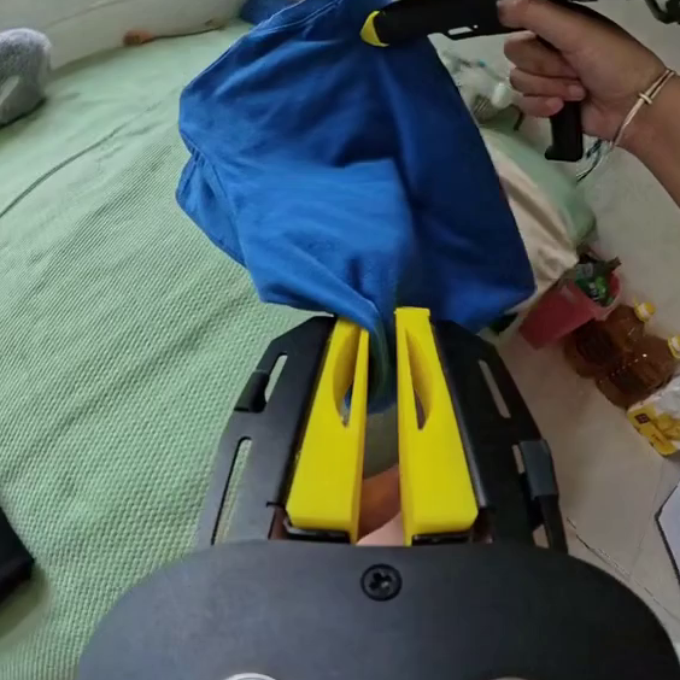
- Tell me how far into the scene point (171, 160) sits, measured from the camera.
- Looks like 59.0 centimetres.
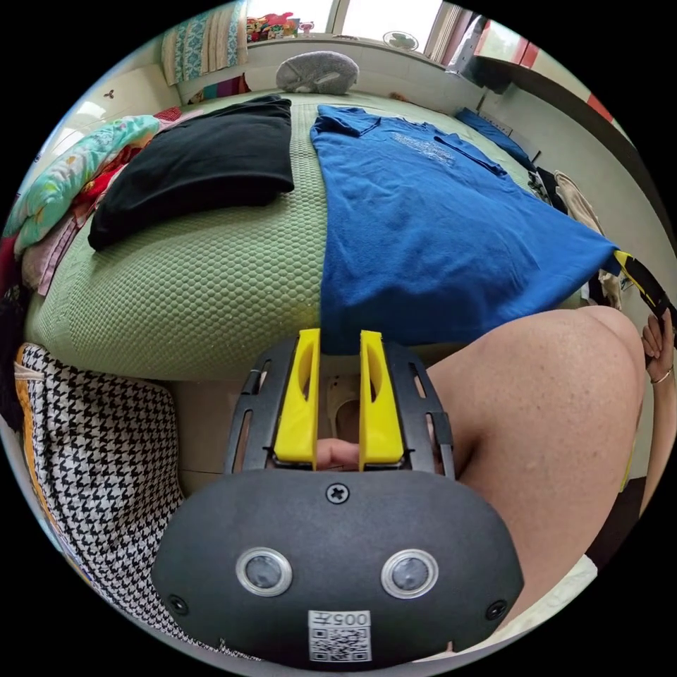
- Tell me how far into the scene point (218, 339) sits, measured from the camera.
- Looks like 18.6 centimetres.
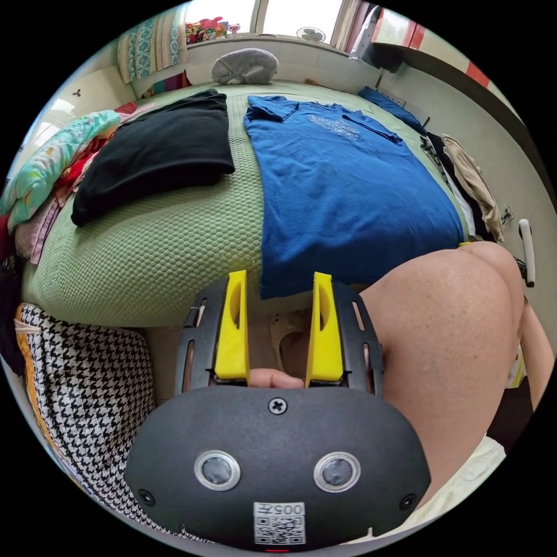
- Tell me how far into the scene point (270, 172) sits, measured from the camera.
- Looks like 22.1 centimetres.
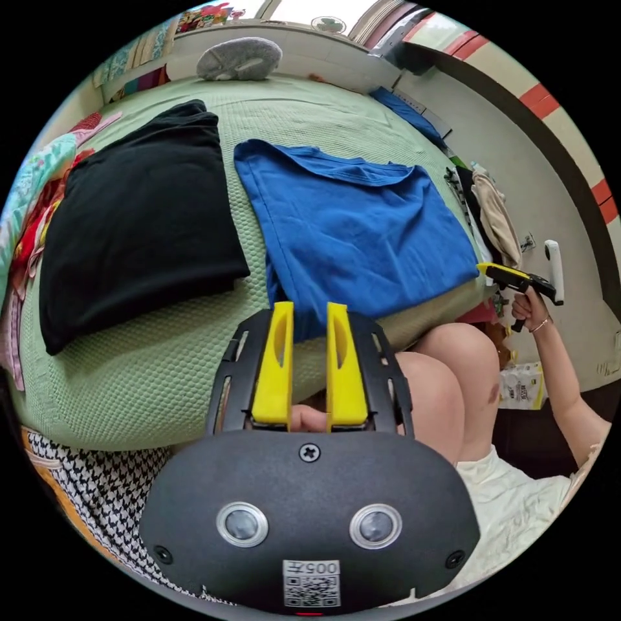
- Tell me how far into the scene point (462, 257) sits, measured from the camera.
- Looks like 34.2 centimetres.
